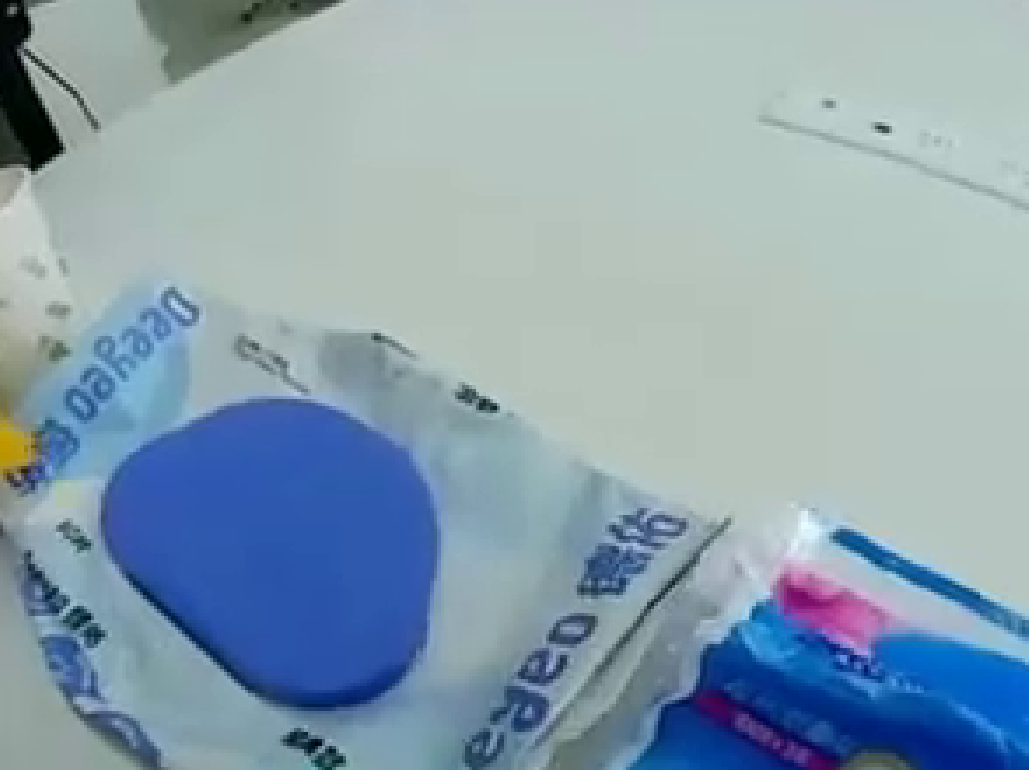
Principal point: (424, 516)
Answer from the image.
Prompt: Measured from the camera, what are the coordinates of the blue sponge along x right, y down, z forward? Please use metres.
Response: (-0.046, 0.009, 0.182)

